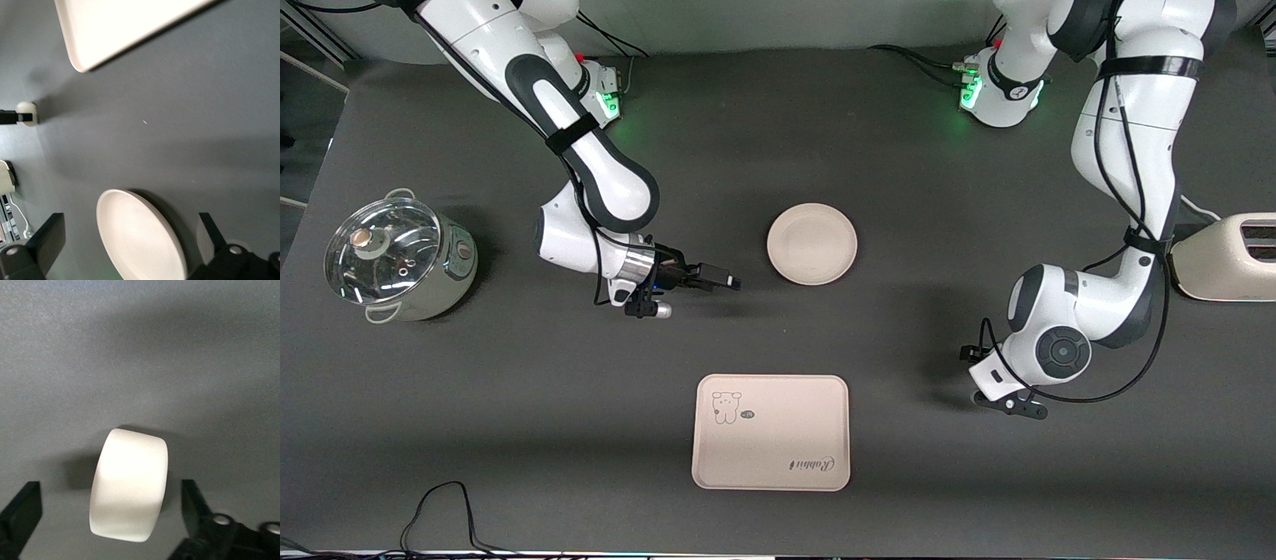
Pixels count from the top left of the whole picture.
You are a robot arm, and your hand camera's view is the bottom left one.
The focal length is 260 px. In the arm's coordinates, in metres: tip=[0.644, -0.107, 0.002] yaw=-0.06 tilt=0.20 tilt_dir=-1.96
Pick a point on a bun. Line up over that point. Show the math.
Bun: pixel (129, 485)
Where the gripper would land: (112, 499)
Error right in the picture ≈ 0.013 m
Error up in the picture ≈ 0.031 m
Picture right, in the arm's axes = (cos(yaw), sin(yaw)) = (cos(-0.06), sin(-0.06)) = (0.998, -0.060)
Picture up, in the arm's axes = (-sin(yaw), cos(yaw)) = (0.060, 0.998)
Move = error right × picture right + error up × picture up = 0.013 × (0.998, -0.060) + 0.031 × (0.060, 0.998) = (0.015, 0.030) m
Goal = tip + move = (0.644, -0.107) + (0.015, 0.030) = (0.659, -0.077) m
Length of the move = √(0.015² + 0.030²) = 0.034 m
Lined up already (within 0.02 m)? 0.034 ≥ 0.02, so no
